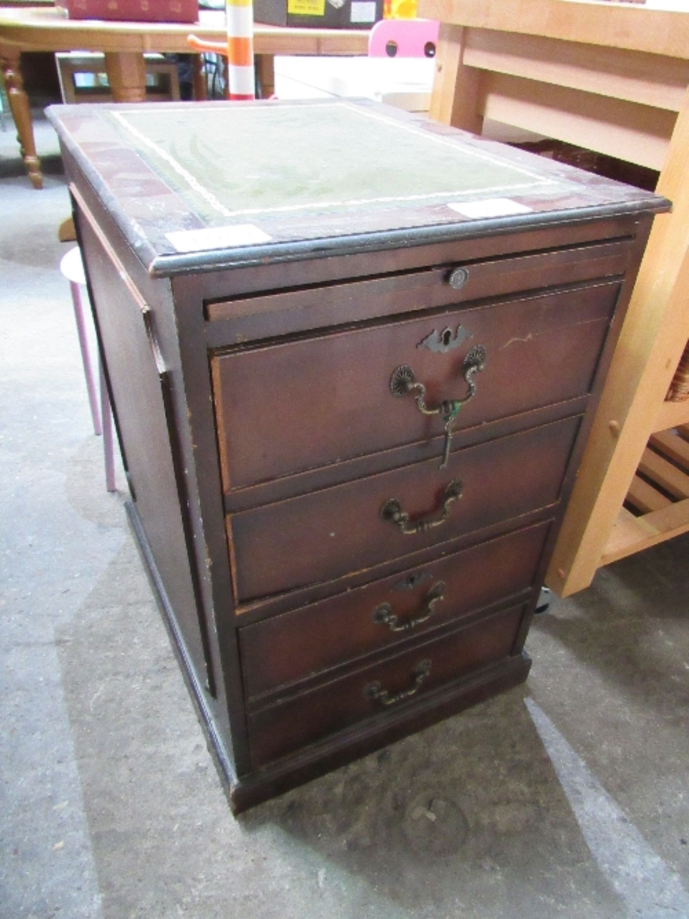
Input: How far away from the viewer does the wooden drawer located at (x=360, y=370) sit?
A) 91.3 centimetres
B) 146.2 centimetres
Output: A
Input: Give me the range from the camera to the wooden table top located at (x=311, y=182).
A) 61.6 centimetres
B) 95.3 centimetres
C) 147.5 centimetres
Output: B
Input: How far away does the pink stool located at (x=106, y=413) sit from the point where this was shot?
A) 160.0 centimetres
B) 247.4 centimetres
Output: A
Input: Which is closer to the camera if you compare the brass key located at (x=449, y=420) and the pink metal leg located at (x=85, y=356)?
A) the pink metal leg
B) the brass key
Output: B
